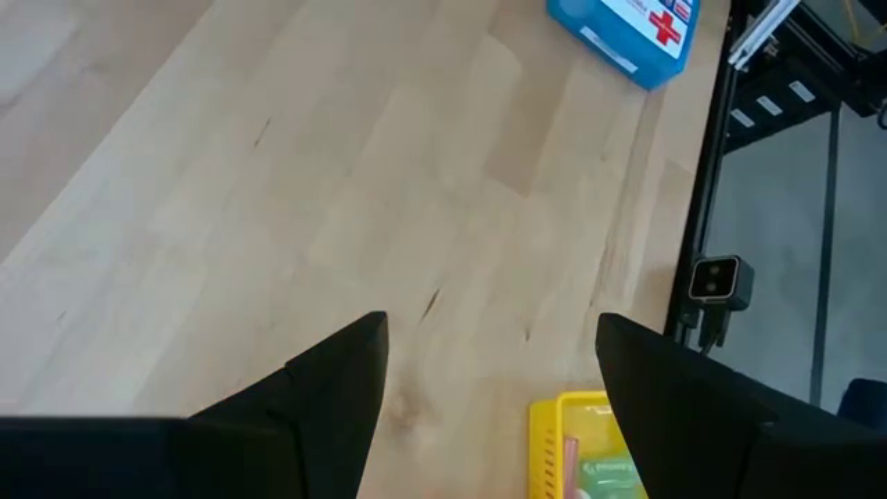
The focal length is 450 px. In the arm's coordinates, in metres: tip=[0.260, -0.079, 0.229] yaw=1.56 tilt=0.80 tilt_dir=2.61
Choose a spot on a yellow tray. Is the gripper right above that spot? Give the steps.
Yellow tray: at (550, 413)
Spot straight below the gripper: (311, 377)
Gap right in the picture ≈ 0.183 m
Gap up in the picture ≈ -0.025 m
Picture right, in the arm's axes = (cos(yaw), sin(yaw)) = (cos(1.56), sin(1.56)) = (0.011, 1.000)
Picture up, in the arm's axes = (-sin(yaw), cos(yaw)) = (-1.000, 0.011)
Move = gap right × picture right + gap up × picture up = 0.183 × (0.011, 1.000) + (-0.025) × (-1.000, 0.011) = (0.027, 0.183) m
Goal = tip + move = (0.260, -0.079) + (0.027, 0.183) = (0.287, 0.104) m
Length of the move = √(0.027² + 0.183²) = 0.185 m
Lined up (within 0.02 m)? 0.185 ≥ 0.02, so no
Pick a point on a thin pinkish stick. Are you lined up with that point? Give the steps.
Thin pinkish stick: at (568, 465)
Spot straight below the gripper: (311, 377)
Gap right in the picture ≈ 0.216 m
Gap up in the picture ≈ -0.067 m
Picture right, in the arm's axes = (cos(yaw), sin(yaw)) = (cos(1.56), sin(1.56)) = (0.011, 1.000)
Picture up, in the arm's axes = (-sin(yaw), cos(yaw)) = (-1.000, 0.011)
Move = gap right × picture right + gap up × picture up = 0.216 × (0.011, 1.000) + (-0.067) × (-1.000, 0.011) = (0.069, 0.215) m
Goal = tip + move = (0.260, -0.079) + (0.069, 0.215) = (0.329, 0.136) m
Length of the move = √(0.069² + 0.215²) = 0.226 m
Lined up (within 0.02 m)? 0.226 ≥ 0.02, so no
